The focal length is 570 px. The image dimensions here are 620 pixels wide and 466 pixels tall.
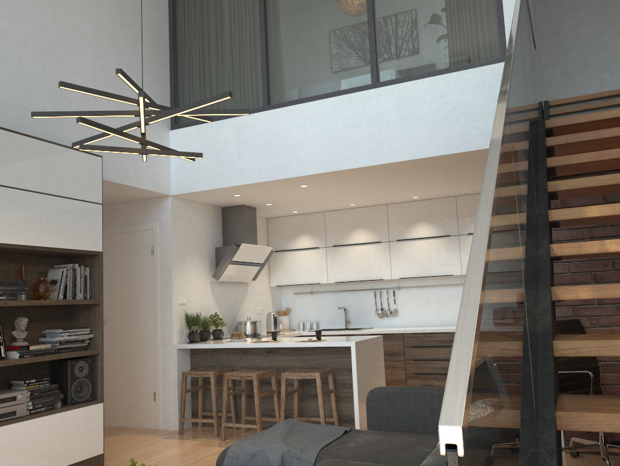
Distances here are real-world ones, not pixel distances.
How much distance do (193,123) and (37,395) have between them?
3118 millimetres

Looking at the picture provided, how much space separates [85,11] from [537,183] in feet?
14.1

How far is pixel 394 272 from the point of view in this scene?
23.3ft

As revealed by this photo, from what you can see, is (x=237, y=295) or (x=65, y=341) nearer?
(x=65, y=341)

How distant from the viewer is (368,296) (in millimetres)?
7548

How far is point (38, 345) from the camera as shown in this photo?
4079 mm

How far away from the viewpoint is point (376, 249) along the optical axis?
722cm

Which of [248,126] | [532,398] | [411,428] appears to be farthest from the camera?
[248,126]

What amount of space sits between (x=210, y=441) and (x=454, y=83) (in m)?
3.83

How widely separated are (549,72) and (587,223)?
21.5ft

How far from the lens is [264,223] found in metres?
7.86

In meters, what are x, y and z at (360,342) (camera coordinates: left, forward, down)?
(-0.45, 5.17, 0.99)

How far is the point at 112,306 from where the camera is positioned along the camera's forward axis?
20.5 ft

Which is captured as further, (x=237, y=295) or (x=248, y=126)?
(x=237, y=295)

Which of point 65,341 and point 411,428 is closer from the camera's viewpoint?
point 411,428

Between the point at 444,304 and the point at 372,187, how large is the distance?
6.46 ft

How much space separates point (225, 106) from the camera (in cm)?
592

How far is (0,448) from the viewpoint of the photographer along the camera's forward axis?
12.1ft

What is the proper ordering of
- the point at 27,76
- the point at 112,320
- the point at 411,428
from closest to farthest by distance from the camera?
the point at 411,428
the point at 27,76
the point at 112,320

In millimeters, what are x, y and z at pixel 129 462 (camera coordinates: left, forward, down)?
(1457, 4615, 1846)

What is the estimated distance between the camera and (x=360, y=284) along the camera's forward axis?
7.61 meters

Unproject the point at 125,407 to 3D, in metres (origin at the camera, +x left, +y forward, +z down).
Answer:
(1.95, 6.05, 1.84)

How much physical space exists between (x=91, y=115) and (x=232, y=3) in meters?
3.60
